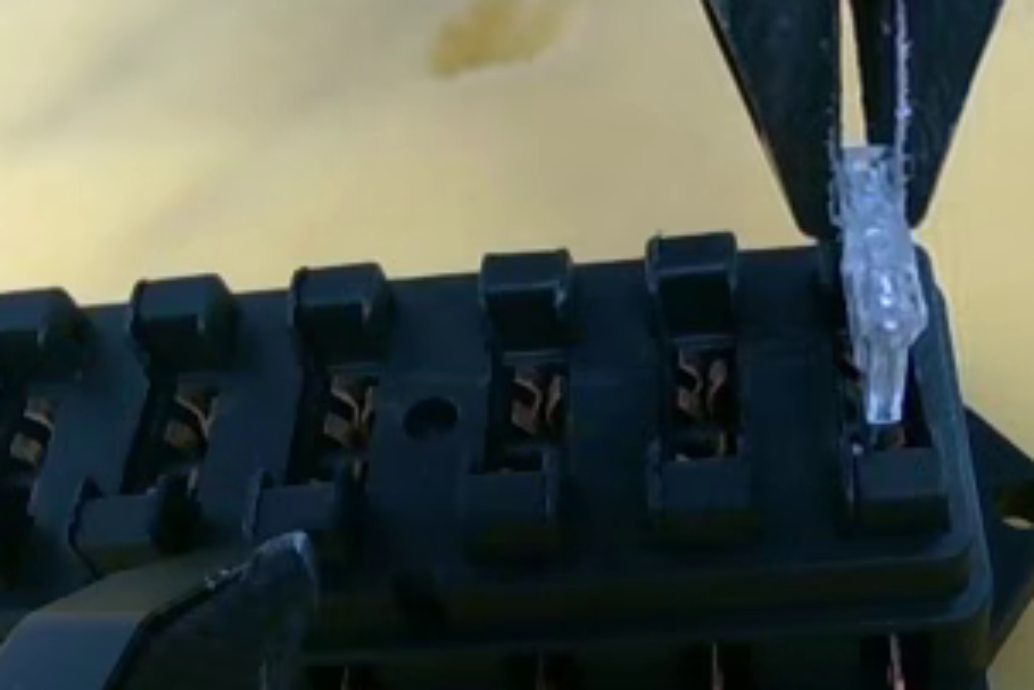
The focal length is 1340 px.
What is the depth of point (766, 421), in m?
0.104
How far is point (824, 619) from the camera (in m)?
0.100
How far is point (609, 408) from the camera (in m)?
0.108
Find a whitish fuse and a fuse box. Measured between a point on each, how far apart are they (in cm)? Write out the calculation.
Whitish fuse: pixel (878, 305), depth ≈ 9.3 cm
Fuse box: pixel (476, 527), depth ≈ 9.9 cm
Gap across the image ≈ 3.3 cm
Depth gap = 9.9 - 9.3 = 0.6 cm
Total distance = √(gap across the image² + depth gap²) = √(3.3² + 0.6²) = 3.4 cm
